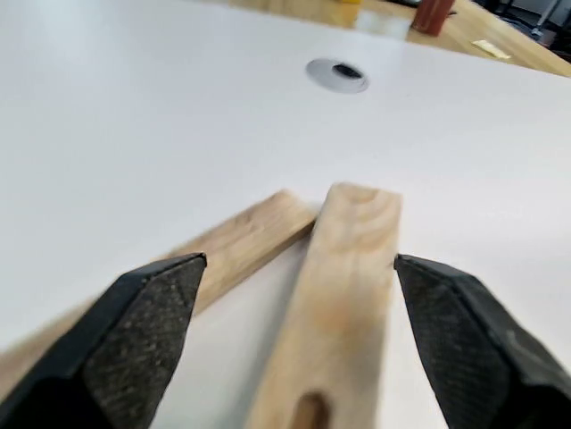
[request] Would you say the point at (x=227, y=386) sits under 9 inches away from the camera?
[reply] yes
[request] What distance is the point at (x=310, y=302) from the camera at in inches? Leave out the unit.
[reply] 3.9
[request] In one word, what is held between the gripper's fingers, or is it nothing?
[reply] Nothing
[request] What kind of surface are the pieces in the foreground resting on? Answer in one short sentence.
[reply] They are resting on a smooth white tabletop.
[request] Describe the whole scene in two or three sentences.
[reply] Two light wooden bars lie on a smooth white tabletop, with two dark, rough-textured gripper fingers open in the foreground. A round grey fitting with a dark opening is set in the table farther back. Beyond the table's edge there is a wood-toned surface with a reddish-brown object and a bit of yellow.
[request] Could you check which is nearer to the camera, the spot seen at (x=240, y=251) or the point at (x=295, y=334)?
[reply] point at (x=295, y=334)
